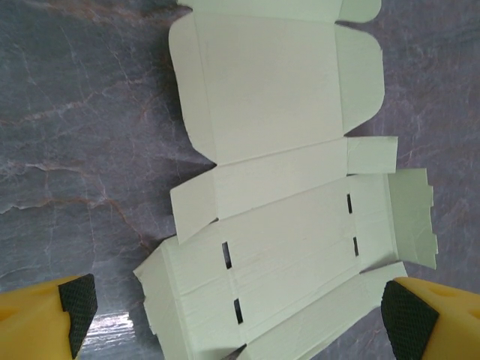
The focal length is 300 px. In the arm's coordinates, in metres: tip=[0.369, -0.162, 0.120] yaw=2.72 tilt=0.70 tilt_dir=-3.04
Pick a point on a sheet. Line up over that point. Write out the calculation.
Sheet: at (285, 195)
Going straight down, the gripper lands at: (137, 221)
Gap right in the image: about 0.122 m
Gap up in the image: about 0.002 m
Image right, in the arm's axes = (cos(yaw), sin(yaw)) = (cos(2.72), sin(2.72)) = (-0.912, 0.409)
Image up, in the arm's axes = (-sin(yaw), cos(yaw)) = (-0.409, -0.912)
Move = gap right * image right + gap up * image up = 0.122 * (-0.912, 0.409) + 0.002 * (-0.409, -0.912) = (-0.112, 0.048) m
New position = tip + move = (0.369, -0.162) + (-0.112, 0.048) = (0.257, -0.114) m
Length of the move = sqrt((-0.112)^2 + 0.048^2) = 0.122 m
Lined up already (within 0.02 m)? 0.122 >= 0.02, so no
